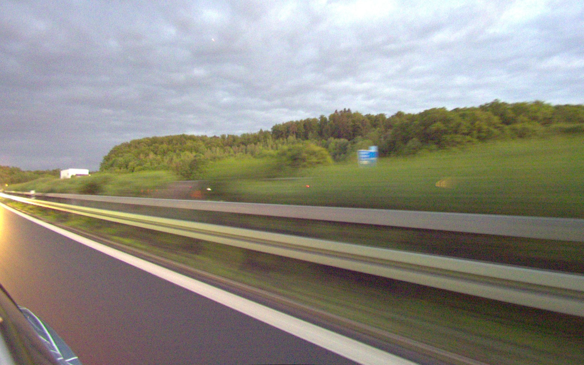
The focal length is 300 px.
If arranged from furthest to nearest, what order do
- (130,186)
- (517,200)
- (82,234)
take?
1. (130,186)
2. (82,234)
3. (517,200)

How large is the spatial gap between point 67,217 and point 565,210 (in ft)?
60.4

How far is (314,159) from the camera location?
244ft

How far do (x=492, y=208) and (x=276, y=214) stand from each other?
2860mm

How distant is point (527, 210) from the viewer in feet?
9.19

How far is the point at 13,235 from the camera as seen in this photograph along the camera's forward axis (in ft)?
32.0

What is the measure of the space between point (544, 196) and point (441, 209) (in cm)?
100

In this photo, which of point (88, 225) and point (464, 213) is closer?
point (464, 213)

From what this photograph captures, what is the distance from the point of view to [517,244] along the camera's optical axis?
305 cm

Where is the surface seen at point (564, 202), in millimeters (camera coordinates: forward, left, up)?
(2601, -2375, -172)

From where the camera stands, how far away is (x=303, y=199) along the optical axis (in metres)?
4.74

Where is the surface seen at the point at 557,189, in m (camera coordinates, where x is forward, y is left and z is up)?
(2.74, -2.44, -0.07)

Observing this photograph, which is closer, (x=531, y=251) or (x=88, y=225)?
(x=531, y=251)

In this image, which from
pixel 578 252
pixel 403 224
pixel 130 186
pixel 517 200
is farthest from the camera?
pixel 130 186

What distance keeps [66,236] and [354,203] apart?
9.35 m

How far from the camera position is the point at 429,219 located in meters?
3.25

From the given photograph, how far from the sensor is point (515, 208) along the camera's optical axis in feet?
9.82

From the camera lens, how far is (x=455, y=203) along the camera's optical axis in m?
3.22

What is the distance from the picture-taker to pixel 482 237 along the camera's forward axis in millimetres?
3350

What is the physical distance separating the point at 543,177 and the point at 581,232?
524 mm

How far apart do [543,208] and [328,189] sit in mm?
2423

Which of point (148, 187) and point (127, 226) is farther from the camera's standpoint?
point (148, 187)

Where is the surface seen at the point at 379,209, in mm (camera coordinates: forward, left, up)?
(3779, -1150, -342)
